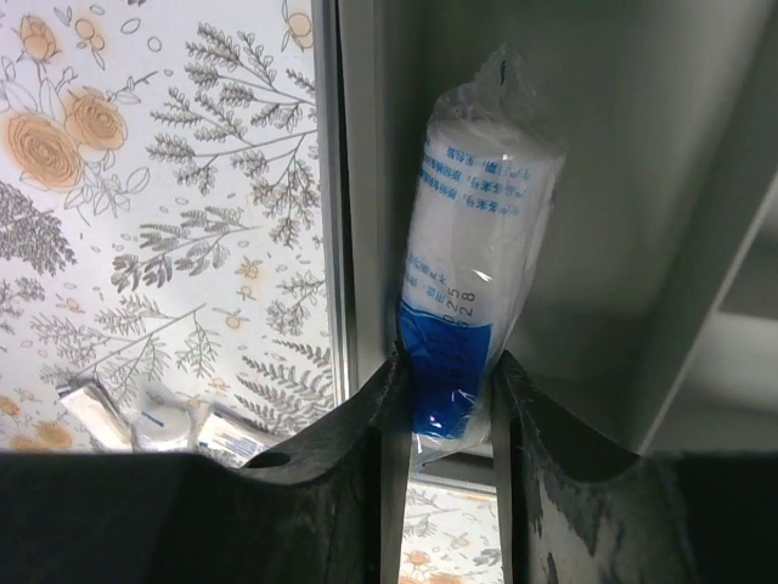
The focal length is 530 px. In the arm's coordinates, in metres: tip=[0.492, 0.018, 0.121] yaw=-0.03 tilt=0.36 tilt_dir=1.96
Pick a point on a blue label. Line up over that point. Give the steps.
Blue label: pixel (447, 346)
Spot straight below the gripper: (451, 362)
Error right in the picture ≈ 0.001 m
Error up in the picture ≈ 0.017 m
Picture right, in the arm's axes = (cos(yaw), sin(yaw)) = (cos(-0.03), sin(-0.03)) = (1.000, -0.030)
Picture up, in the arm's axes = (-sin(yaw), cos(yaw)) = (0.030, 1.000)
Move = error right · picture right + error up · picture up = 0.001 · (1.000, -0.030) + 0.017 · (0.030, 1.000) = (0.002, 0.017) m
Goal = tip + move = (0.492, 0.018) + (0.002, 0.017) = (0.494, 0.035) m
Length of the move = √(0.002² + 0.017²) = 0.017 m
Already lined up (within 0.02 m)? 0.017 < 0.02, so yes
